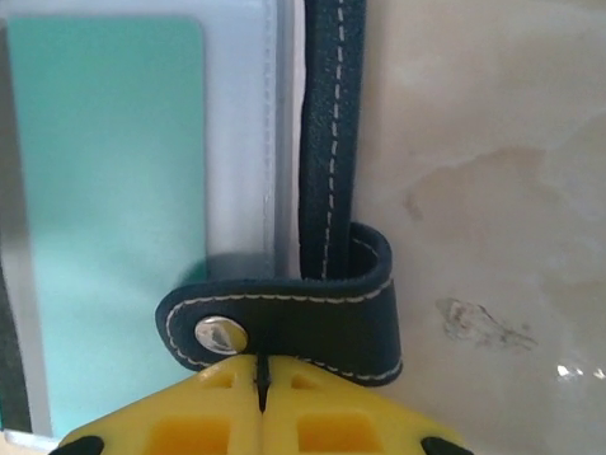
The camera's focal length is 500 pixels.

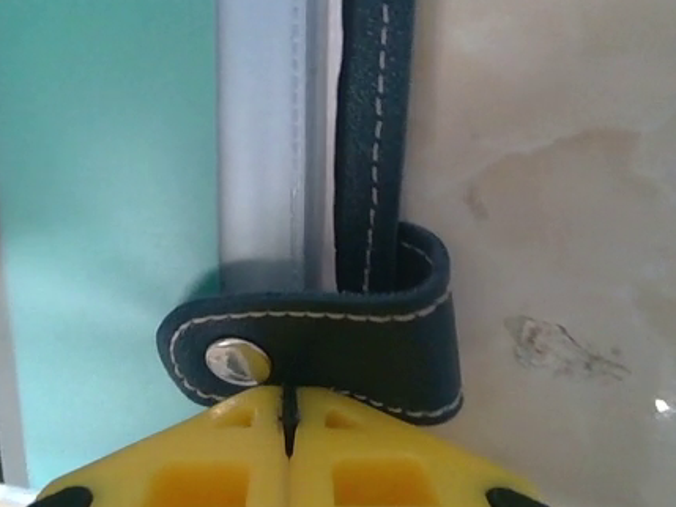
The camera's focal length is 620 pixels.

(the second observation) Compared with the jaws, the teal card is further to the left in the image.
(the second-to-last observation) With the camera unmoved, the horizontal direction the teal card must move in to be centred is right.
